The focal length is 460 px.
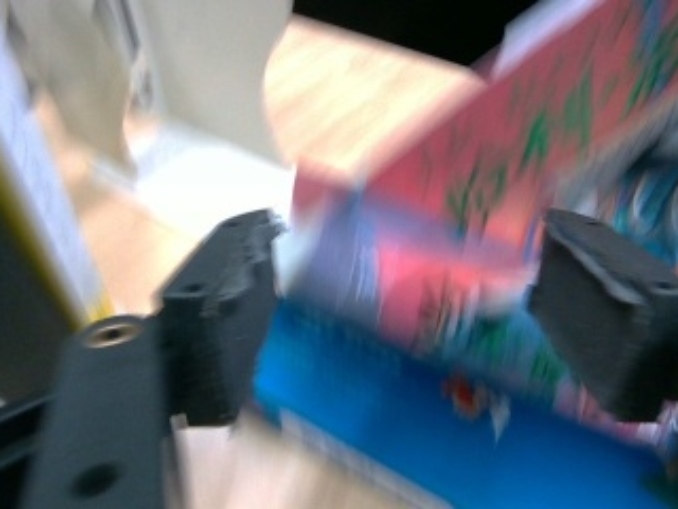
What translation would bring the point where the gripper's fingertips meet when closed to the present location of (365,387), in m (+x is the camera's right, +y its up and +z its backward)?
(-0.007, -0.059, -0.101)

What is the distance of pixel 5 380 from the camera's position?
20.2cm

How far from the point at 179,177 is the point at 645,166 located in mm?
304

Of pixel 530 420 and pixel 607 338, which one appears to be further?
pixel 530 420

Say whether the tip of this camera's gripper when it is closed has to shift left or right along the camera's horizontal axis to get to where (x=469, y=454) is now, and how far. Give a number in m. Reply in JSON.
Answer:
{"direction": "right", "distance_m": 0.036}

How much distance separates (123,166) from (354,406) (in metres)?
0.227

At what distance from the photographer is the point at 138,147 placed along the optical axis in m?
0.379

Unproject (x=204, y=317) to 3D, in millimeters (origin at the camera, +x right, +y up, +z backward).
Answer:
(-21, -10, -75)

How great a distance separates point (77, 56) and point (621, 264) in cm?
29.9

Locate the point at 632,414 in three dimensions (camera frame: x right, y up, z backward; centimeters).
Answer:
(4.5, -2.5, -6.7)

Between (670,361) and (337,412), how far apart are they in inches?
6.16

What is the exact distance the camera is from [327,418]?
20.1 centimetres

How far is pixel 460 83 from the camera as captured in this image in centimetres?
49.7

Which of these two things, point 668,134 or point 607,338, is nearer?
point 607,338

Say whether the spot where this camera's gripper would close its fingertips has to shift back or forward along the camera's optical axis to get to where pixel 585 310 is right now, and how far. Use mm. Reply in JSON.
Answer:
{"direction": "back", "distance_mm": 35}

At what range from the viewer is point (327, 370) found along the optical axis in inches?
8.50

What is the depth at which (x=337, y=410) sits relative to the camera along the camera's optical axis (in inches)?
8.00

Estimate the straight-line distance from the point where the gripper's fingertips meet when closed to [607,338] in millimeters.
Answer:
48

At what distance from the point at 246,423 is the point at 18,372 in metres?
0.099

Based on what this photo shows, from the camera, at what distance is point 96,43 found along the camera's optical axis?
9.89 inches

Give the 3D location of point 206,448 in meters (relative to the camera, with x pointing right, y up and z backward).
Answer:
(-0.061, -0.091, -0.220)

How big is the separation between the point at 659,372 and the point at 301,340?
0.578 ft

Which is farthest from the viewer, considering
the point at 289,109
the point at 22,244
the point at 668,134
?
the point at 289,109

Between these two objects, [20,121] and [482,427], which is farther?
[482,427]

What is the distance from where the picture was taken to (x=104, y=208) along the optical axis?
12.98 inches

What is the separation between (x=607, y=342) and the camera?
0.069 meters

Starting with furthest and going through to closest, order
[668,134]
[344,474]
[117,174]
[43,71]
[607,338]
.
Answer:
[117,174], [43,71], [344,474], [668,134], [607,338]
